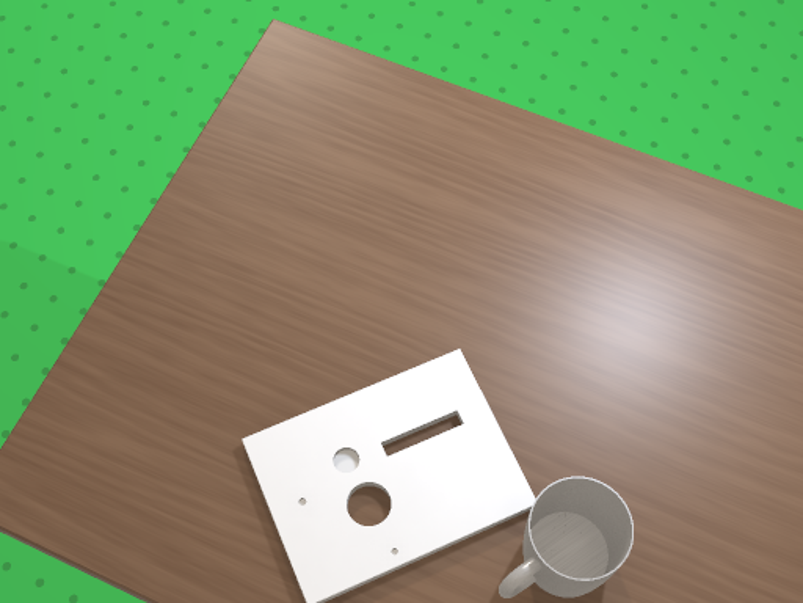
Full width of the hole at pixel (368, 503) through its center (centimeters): 3 cm
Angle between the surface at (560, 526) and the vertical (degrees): 90 degrees
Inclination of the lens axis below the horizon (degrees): 64 degrees
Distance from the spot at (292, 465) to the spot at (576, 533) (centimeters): 22 cm
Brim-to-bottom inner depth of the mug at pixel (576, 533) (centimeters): 8 cm
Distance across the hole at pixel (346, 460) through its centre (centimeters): 2 cm
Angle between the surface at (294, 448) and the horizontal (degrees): 0 degrees
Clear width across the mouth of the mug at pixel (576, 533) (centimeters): 7 cm
